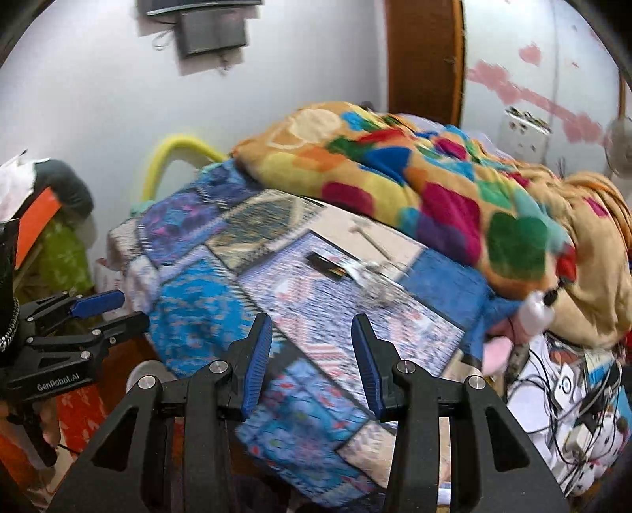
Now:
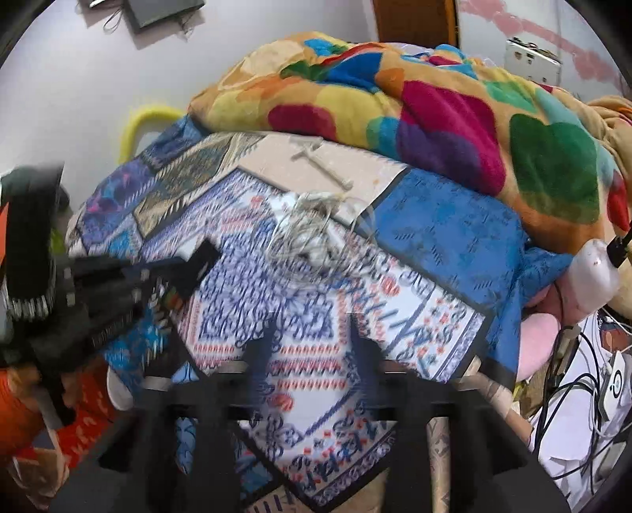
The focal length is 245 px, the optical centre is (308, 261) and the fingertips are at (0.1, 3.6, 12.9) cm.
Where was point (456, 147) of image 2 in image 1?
[453, 235]
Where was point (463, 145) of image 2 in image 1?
[458, 234]
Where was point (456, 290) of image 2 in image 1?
[449, 318]
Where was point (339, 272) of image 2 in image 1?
[391, 307]
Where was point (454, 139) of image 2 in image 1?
[453, 230]
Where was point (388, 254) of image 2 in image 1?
[414, 299]
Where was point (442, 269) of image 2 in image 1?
[442, 307]
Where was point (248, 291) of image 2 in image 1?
[341, 316]
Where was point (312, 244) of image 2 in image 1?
[376, 292]
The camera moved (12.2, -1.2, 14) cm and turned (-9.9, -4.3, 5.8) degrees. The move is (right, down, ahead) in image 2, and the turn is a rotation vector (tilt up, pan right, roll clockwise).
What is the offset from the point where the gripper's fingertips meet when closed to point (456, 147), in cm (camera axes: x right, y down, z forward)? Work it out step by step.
Same point in image 1: (453, 235)
Lens distortion: too large to triangulate
Depth by eye ≈ 21.9 cm
Right of the camera ≈ 16.8 cm
Down from the camera ≈ -13.0 cm
From the fingertips = (right, down, depth) - fingertips = (16.8, -13.0, 21.9) - (0.1, 3.6, 12.9) = (16.7, -16.6, 9.0) cm
Between the fingers? no
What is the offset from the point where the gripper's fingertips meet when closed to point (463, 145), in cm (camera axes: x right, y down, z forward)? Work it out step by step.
Same point in image 1: (458, 234)
Lens distortion: too large to triangulate
Depth by eye ≈ 21.2 cm
Right of the camera ≈ 17.5 cm
Down from the camera ≈ -13.1 cm
From the fingertips = (right, down, depth) - fingertips = (17.5, -13.1, 21.2) - (0.1, 3.6, 12.9) = (17.4, -16.7, 8.3) cm
Between the fingers? no
